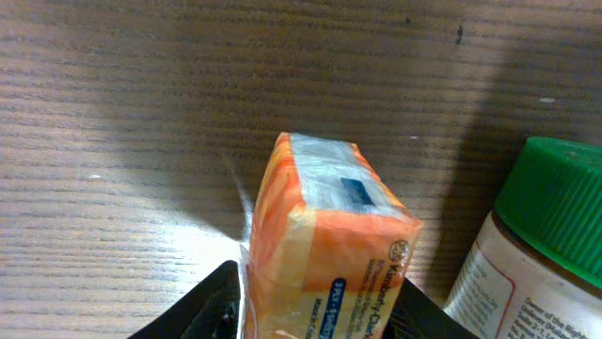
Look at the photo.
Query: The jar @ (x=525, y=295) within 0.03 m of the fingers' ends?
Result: Nope
